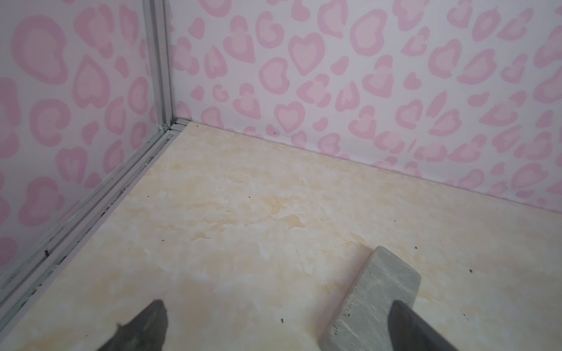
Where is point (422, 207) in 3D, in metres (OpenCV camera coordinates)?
(0.296, 0.063, 0.491)

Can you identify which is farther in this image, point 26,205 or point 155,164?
point 155,164

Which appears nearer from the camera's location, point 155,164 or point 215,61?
point 155,164

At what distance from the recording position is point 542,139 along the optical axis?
0.54m

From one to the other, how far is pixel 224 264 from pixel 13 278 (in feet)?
0.81

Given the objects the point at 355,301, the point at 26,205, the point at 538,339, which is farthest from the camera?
the point at 538,339

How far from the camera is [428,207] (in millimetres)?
496

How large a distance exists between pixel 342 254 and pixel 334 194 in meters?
0.13

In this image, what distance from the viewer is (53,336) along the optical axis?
0.21 m

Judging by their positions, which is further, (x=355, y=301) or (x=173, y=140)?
(x=173, y=140)

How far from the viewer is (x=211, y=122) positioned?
581mm

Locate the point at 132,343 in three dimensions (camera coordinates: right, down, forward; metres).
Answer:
(-0.048, 0.051, 0.071)

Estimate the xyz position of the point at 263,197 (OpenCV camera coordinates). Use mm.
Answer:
(-33, 37, 411)

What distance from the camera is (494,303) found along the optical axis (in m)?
0.35

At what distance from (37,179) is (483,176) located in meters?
0.89

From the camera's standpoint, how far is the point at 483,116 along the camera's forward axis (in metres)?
0.52

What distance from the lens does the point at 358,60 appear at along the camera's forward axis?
479mm

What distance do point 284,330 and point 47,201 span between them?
1.189 ft

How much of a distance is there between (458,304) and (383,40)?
44.1 centimetres

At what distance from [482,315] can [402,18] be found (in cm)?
47.3

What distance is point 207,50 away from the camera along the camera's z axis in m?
0.49

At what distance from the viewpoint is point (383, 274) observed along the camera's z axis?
0.30m

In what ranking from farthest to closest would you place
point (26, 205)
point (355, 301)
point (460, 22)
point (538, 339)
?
point (460, 22)
point (538, 339)
point (26, 205)
point (355, 301)
